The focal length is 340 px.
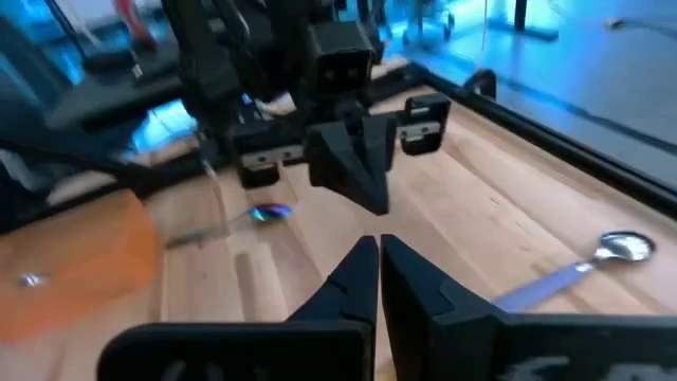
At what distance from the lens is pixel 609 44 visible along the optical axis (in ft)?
8.275

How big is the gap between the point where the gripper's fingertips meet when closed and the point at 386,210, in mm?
123

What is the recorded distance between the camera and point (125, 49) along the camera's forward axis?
1.114 meters

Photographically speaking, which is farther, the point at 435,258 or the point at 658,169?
the point at 658,169

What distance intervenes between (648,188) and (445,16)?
3.762 metres

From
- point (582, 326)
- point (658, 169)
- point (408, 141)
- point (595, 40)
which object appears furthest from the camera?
point (595, 40)

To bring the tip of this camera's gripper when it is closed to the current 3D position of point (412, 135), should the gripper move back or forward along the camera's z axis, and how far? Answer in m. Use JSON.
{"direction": "forward", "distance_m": 0.194}

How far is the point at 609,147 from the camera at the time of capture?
172.3 centimetres

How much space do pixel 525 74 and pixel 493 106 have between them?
235.7 cm

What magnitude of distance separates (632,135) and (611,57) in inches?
38.41

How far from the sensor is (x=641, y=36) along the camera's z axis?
2.511 meters

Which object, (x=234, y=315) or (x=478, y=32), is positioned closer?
(x=234, y=315)

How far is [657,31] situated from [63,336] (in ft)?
11.940

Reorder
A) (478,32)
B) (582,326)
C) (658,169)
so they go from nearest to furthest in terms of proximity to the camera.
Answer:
(582,326)
(658,169)
(478,32)

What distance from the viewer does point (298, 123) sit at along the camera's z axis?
28.0cm

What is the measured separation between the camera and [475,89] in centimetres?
56.1

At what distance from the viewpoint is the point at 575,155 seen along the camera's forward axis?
1.320ft

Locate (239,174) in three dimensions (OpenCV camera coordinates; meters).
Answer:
(-0.084, -0.014, 0.277)

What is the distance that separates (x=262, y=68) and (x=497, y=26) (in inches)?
140.36

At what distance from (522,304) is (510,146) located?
24.1 cm

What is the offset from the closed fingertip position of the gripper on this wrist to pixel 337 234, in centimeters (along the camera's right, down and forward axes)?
(-1.8, 3.1, 29.6)

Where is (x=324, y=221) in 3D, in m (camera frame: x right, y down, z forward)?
(-0.025, 0.037, 0.427)

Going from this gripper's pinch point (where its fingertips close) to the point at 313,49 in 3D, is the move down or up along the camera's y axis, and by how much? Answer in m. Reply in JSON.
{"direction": "up", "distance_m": 0.121}

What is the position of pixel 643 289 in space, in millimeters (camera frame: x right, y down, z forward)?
(245, 80, 279)

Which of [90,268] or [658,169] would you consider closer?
[90,268]

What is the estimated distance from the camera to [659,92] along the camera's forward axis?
196.2cm

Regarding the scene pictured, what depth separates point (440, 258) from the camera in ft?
1.139
